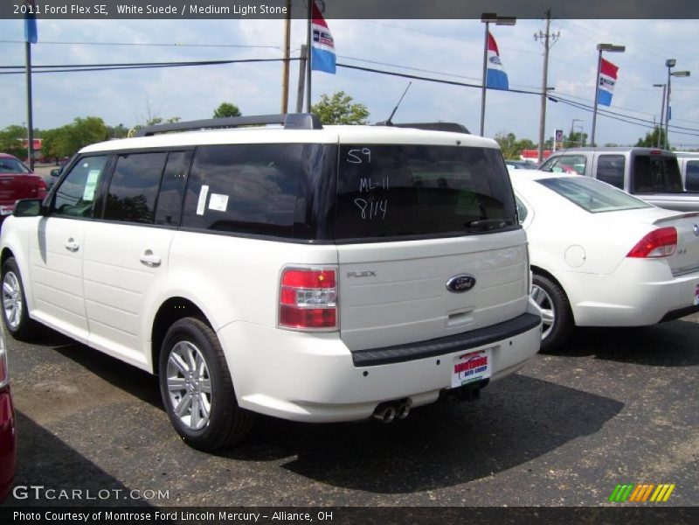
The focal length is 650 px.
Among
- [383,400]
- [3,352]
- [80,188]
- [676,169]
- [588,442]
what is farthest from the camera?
[676,169]

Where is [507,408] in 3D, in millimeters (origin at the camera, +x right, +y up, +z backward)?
(1114, -1027, -4586)

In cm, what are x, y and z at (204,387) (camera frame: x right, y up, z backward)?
(-83, -71, -371)

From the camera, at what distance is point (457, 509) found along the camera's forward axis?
3.20 meters

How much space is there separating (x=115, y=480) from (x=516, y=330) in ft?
7.93

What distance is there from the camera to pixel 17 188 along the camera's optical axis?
497 inches

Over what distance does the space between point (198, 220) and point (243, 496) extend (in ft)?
5.14

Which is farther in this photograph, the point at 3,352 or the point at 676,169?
the point at 676,169

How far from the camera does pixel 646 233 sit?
17.6 feet

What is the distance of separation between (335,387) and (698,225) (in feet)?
13.7

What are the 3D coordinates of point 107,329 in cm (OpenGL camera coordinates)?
(-168, -46, -451)

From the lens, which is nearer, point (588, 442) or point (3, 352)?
point (3, 352)

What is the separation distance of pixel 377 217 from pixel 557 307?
298cm

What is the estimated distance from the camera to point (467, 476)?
3555 millimetres

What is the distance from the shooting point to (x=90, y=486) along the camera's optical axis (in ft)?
11.1

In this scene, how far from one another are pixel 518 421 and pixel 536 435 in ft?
0.76

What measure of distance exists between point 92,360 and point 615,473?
4184mm

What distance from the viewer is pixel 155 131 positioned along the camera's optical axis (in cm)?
497

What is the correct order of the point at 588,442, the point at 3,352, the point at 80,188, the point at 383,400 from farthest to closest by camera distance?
the point at 80,188, the point at 588,442, the point at 383,400, the point at 3,352

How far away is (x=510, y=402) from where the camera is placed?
468cm

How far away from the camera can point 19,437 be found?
3.95 metres

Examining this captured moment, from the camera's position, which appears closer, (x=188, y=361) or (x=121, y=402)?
(x=188, y=361)

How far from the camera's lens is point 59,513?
313 centimetres
